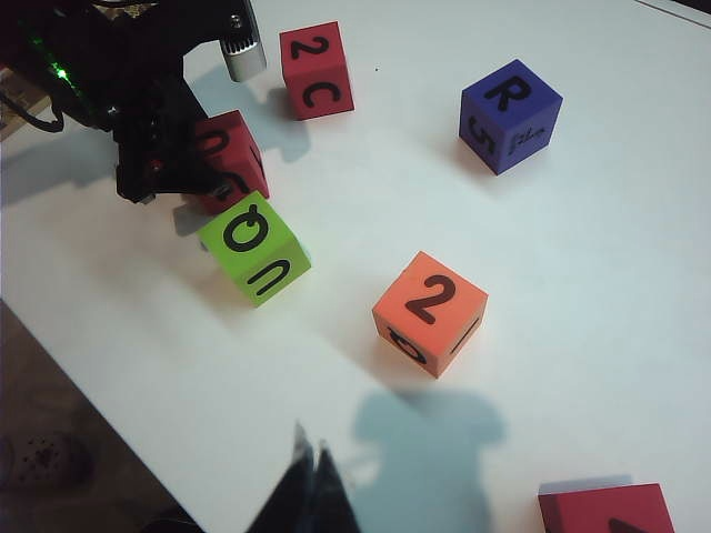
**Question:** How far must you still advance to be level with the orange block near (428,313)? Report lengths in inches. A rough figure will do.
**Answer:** around 7 inches

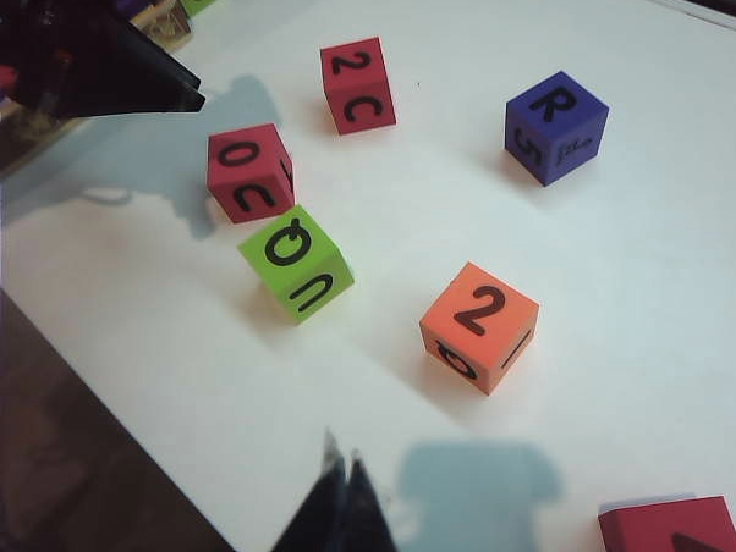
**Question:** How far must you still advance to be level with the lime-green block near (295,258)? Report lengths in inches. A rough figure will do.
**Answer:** around 10 inches

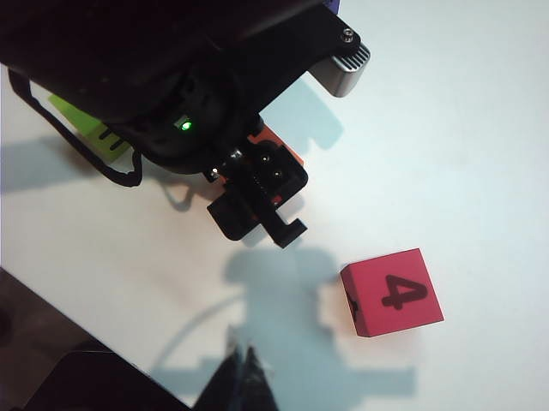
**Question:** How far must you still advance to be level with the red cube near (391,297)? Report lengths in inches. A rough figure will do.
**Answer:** around 5 inches

